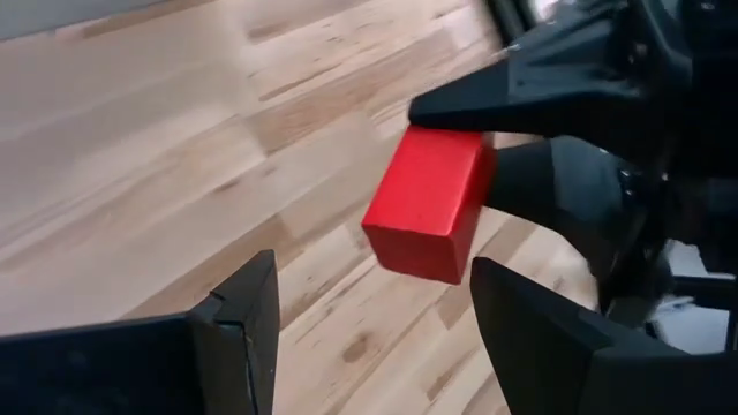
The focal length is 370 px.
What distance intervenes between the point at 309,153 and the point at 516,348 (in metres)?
0.291

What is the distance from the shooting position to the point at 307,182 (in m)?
0.343

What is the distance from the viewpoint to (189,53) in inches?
11.69

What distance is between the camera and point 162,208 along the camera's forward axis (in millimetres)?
280

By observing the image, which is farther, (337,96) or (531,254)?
(531,254)

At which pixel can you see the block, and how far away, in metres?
(427, 201), 0.117 metres

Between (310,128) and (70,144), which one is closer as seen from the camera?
(70,144)

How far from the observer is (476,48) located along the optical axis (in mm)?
478

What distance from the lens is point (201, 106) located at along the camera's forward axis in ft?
0.983

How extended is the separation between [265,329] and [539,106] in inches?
4.07

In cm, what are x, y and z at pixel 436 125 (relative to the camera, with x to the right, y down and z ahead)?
(2.3, -3.1, 13.3)

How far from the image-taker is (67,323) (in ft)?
0.806

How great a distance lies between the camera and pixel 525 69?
12.7 cm

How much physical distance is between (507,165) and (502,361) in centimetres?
10.1

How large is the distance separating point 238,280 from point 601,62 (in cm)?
12.9

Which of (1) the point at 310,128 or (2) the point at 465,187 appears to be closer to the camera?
(2) the point at 465,187

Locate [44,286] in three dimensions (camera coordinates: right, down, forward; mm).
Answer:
(-213, 49, 240)

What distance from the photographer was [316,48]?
14.07 inches
